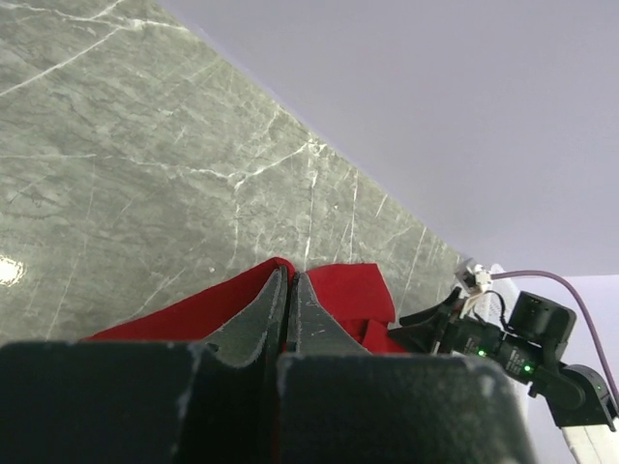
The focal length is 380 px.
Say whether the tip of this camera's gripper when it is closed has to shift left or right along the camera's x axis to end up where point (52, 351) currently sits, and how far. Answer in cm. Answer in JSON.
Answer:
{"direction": "left", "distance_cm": 1.7}

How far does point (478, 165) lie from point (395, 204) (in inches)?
7.18

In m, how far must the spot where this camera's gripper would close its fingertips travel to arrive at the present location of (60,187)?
0.318

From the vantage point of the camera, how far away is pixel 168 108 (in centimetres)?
44.6

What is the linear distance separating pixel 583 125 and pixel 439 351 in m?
0.364

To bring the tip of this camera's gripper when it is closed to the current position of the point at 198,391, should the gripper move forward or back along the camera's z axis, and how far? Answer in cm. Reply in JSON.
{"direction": "back", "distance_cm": 11.1}

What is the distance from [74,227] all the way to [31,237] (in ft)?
0.118

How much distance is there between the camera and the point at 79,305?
0.358 m

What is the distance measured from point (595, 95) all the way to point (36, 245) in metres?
0.625

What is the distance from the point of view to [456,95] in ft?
1.613

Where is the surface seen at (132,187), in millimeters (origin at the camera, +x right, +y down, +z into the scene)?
(-189, -51, 406)

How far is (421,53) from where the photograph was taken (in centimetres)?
44.8

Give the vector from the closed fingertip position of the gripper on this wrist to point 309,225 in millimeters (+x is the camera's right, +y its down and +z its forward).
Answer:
(7, -31, 432)

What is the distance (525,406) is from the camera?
86.6 cm

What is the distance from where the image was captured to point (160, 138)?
17.08 inches

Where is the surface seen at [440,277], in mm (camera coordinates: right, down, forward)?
(296, 97, 846)

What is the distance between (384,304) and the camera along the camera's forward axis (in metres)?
0.642

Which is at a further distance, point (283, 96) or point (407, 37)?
point (283, 96)

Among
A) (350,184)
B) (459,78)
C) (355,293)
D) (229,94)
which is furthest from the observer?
(350,184)

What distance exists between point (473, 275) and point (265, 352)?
512 millimetres

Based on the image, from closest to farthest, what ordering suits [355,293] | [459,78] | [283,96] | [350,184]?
[459,78], [283,96], [355,293], [350,184]

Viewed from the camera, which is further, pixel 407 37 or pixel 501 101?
pixel 501 101

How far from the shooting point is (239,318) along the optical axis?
9.5cm

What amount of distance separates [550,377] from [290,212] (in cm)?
40.5

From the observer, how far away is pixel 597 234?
2.363 ft

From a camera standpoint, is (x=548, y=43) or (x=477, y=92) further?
(x=477, y=92)

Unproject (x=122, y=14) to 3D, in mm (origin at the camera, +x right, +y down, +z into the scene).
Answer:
(-209, -248, 421)
